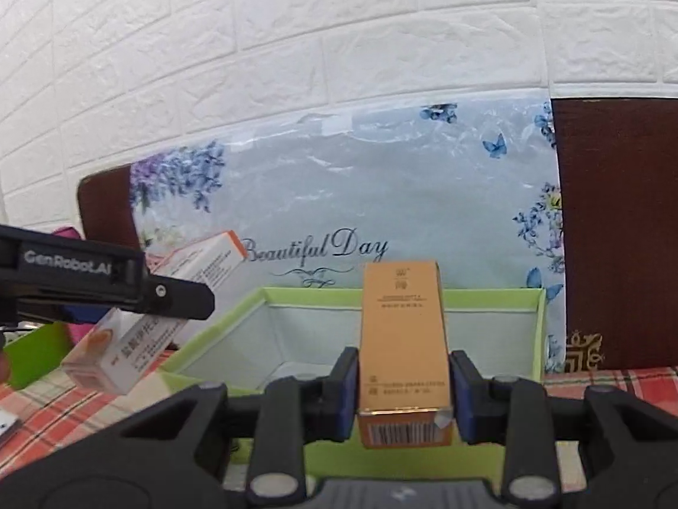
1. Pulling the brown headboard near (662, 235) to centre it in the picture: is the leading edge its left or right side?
left
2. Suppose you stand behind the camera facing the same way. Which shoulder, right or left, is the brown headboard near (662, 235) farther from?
left
